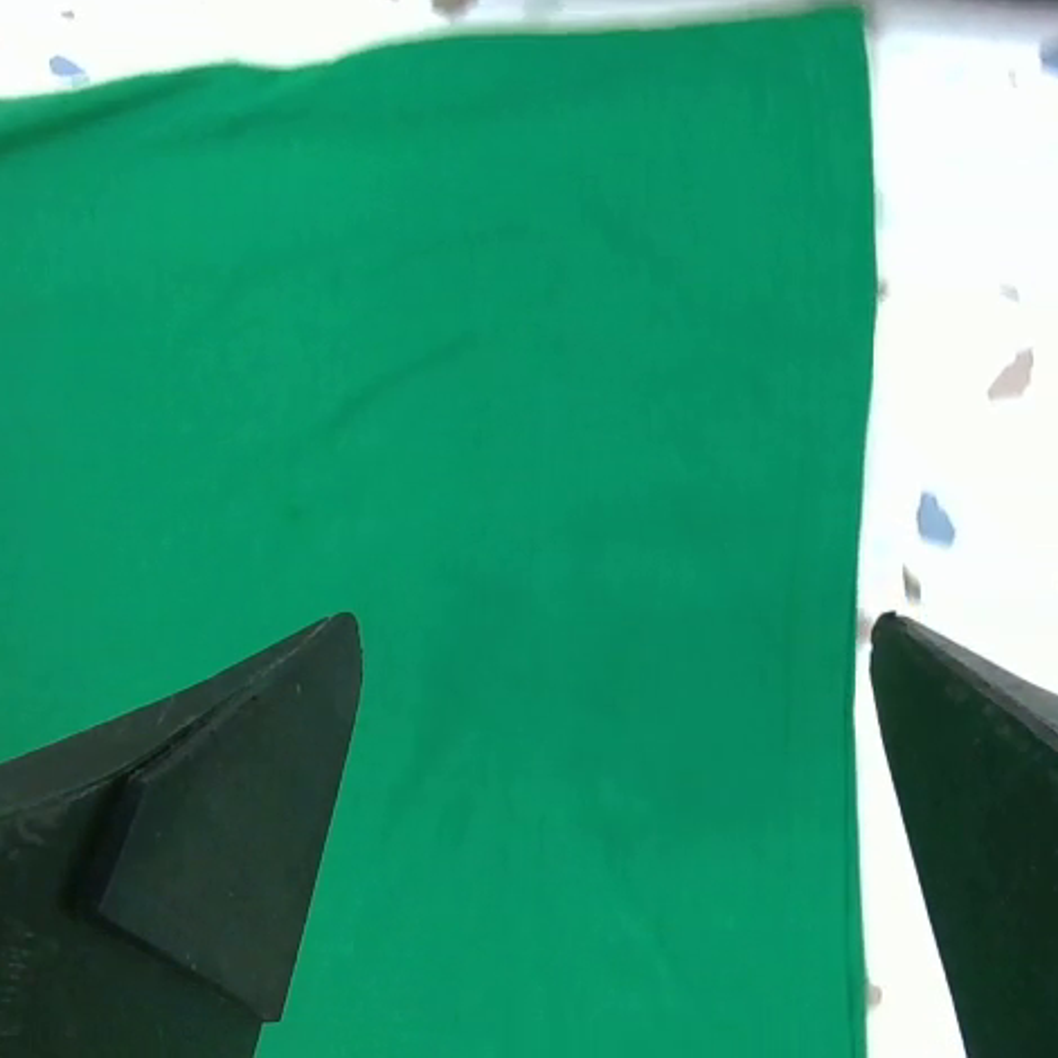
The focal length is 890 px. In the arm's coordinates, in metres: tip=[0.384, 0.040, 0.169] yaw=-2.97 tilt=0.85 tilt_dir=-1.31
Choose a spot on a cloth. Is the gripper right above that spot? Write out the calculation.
Cloth: at (464, 343)
Going straight down, the gripper lands at: (665, 571)
Offset right in the image ≈ -0.070 m
Offset up in the image ≈ 0.078 m
Image right, in the arm's axes = (cos(yaw), sin(yaw)) = (cos(-2.97), sin(-2.97)) = (-0.985, -0.171)
Image up, in the arm's axes = (-sin(yaw), cos(yaw)) = (0.171, -0.985)
Move = offset right · image right + offset up · image up = -0.070 · (-0.985, -0.171) + 0.078 · (0.171, -0.985) = (0.082, -0.065) m
New position = tip + move = (0.384, 0.040) + (0.082, -0.065) = (0.466, -0.025) m
Length of the move = √(0.082² + (-0.065)²) = 0.105 m
Lined up (within 0.02 m)? 0.105 ≥ 0.02, so no
